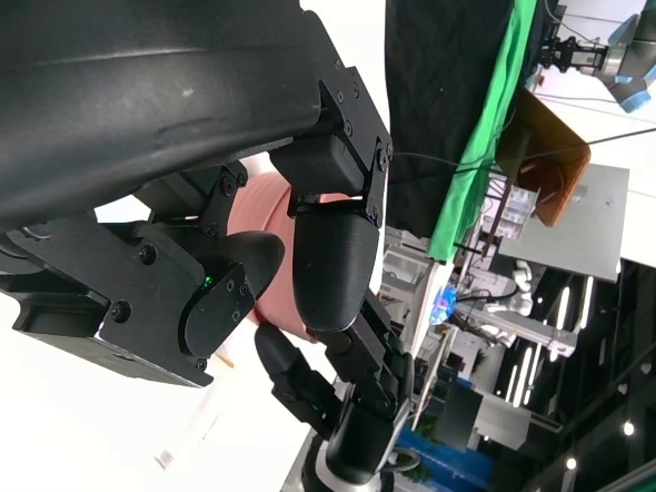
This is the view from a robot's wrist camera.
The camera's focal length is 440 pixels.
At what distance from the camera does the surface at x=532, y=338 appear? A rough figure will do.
106 inches
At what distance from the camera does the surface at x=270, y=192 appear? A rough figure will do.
12 inches
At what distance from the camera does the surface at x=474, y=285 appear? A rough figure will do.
120 inches
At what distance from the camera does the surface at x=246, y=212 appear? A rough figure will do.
12 inches
